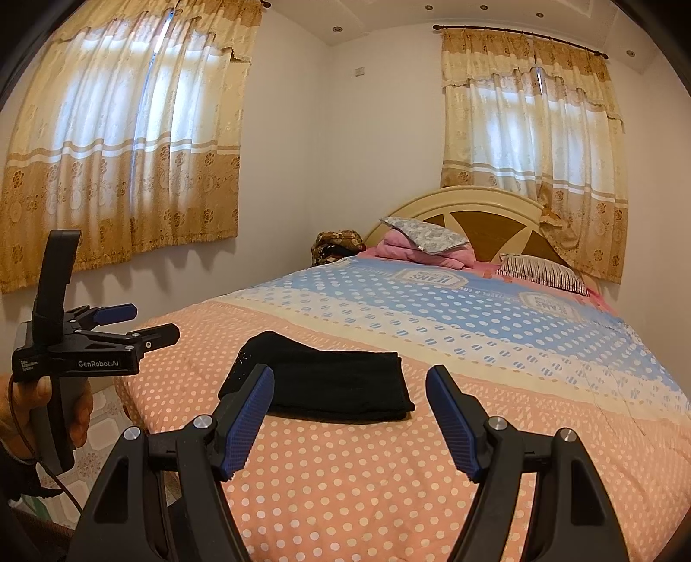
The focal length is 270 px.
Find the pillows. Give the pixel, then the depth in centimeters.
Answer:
(426, 233), 144.1 centimeters

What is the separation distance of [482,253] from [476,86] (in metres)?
1.30

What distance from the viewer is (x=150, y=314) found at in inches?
46.42

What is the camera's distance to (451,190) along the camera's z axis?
1687mm

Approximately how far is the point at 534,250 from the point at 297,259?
6.033 feet

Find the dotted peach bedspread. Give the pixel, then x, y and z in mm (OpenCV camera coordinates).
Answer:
[388, 475], at (46, 207, 255)

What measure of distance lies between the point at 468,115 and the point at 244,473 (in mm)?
2197

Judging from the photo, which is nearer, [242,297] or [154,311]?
[242,297]

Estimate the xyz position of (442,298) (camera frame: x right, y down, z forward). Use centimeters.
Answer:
(32.8, 0.9, 89.5)

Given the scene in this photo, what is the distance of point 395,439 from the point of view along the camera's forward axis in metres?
0.31

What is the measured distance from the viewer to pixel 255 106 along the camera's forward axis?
1386 mm

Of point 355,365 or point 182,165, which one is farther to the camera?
point 182,165

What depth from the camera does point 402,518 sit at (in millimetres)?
195

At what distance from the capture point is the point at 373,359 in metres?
0.42

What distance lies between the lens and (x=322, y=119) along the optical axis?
79.16 inches

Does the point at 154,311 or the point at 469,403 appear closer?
the point at 469,403

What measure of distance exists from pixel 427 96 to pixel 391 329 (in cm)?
195.7

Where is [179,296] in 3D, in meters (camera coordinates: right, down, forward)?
(-0.998, 0.002, 1.332)

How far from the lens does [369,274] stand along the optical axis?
114.7 centimetres
